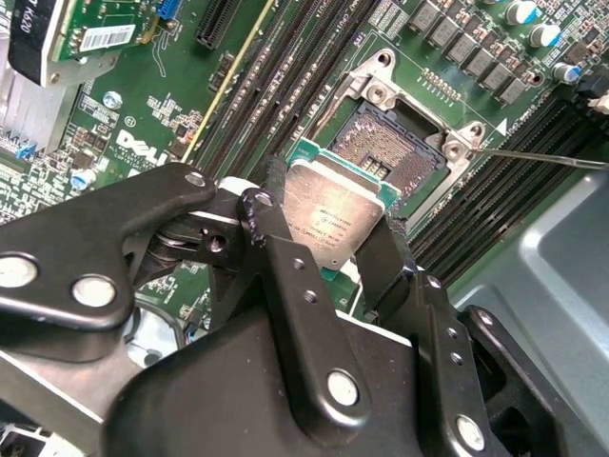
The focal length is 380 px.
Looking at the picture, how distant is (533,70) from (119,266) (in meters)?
0.182

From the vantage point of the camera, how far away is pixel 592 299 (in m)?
0.161

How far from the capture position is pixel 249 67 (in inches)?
6.43

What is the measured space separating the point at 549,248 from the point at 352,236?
0.116m

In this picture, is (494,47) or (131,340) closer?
(494,47)

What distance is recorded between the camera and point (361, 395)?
0.063m

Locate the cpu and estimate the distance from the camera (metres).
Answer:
[331,217], 0.147 metres

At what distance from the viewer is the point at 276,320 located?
7.6 cm

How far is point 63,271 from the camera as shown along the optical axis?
62mm

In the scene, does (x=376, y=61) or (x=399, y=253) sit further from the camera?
(x=376, y=61)

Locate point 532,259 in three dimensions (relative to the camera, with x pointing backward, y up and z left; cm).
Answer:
(-19.5, -1.7, -12.0)

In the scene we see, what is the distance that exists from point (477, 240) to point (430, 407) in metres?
0.153

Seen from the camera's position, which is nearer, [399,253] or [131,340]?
[399,253]

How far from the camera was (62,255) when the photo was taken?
0.213 feet

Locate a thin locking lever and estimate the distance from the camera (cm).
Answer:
(544, 158), 14.2 cm

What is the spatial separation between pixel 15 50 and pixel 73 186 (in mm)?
94

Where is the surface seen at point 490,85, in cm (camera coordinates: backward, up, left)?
(-16.1, 6.1, -8.1)

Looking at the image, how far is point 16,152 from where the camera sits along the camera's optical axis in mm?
185

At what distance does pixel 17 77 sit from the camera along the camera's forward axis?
0.518ft
